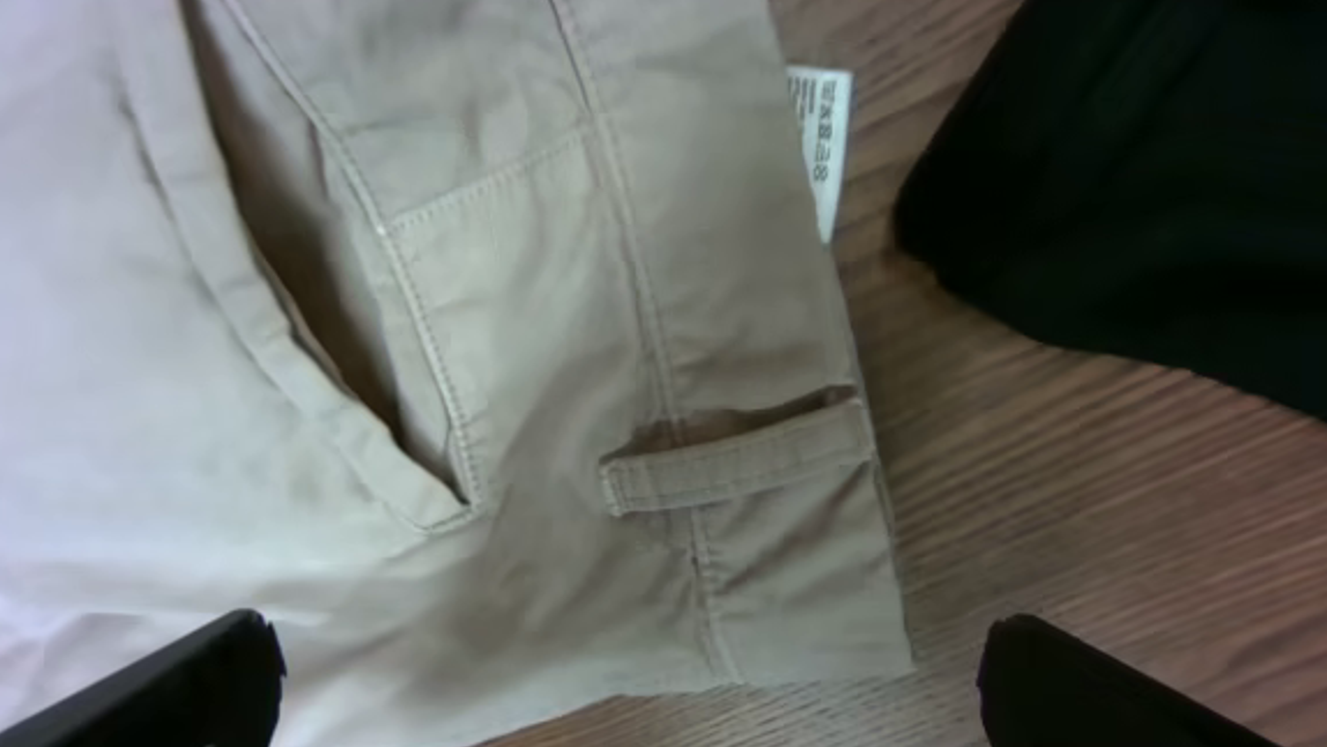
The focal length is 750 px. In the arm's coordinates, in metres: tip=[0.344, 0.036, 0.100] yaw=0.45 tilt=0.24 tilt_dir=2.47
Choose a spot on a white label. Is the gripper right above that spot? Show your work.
White label: at (817, 139)
Going straight down, the gripper lands at: (670, 444)
Offset right in the image ≈ 0.033 m
Offset up in the image ≈ 0.072 m
Image right, in the arm's axes = (cos(yaw), sin(yaw)) = (cos(0.45), sin(0.45)) = (0.900, 0.435)
Image up, in the arm's axes = (-sin(yaw), cos(yaw)) = (-0.435, 0.900)
Move = offset right × image right + offset up × image up = 0.033 × (0.900, 0.435) + 0.072 × (-0.435, 0.900) = (-0.002, 0.079) m
Goal = tip + move = (0.344, 0.036) + (-0.002, 0.079) = (0.342, 0.115) m
Length of the move = √((-0.002)² + 0.079²) = 0.079 m
Lined up (within 0.02 m)? 0.079 ≥ 0.02, so no
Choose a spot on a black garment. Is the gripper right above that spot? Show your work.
Black garment: at (1168, 174)
Going straight down, the gripper lands at: (670, 444)
Offset right in the image ≈ 0.111 m
Offset up in the image ≈ 0.063 m
Image right, in the arm's axes = (cos(yaw), sin(yaw)) = (cos(0.45), sin(0.45)) = (0.900, 0.435)
Image up, in the arm's axes = (-sin(yaw), cos(yaw)) = (-0.435, 0.900)
Move = offset right × image right + offset up × image up = 0.111 × (0.900, 0.435) + 0.063 × (-0.435, 0.900) = (0.072, 0.105) m
Goal = tip + move = (0.344, 0.036) + (0.072, 0.105) = (0.416, 0.141) m
Length of the move = √(0.072² + 0.105²) = 0.127 m
Lined up (within 0.02 m)? 0.127 ≥ 0.02, so no
